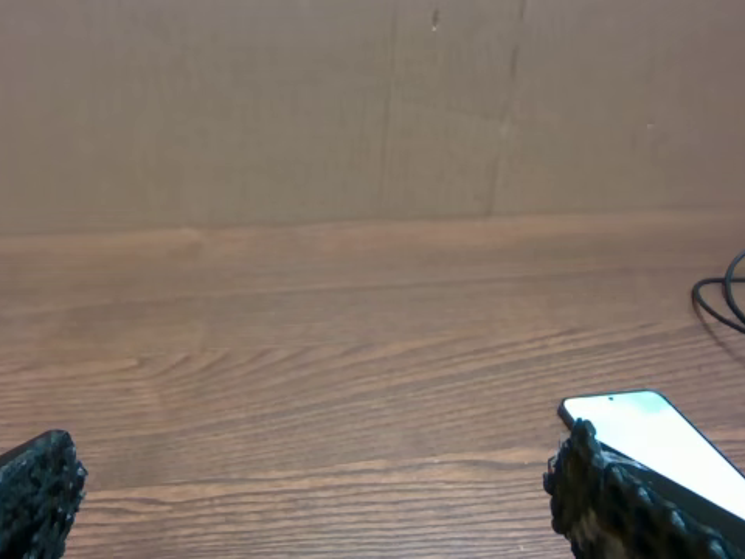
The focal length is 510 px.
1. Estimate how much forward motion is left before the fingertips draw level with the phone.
17.8 centimetres
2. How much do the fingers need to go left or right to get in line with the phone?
Right by 20.5 centimetres
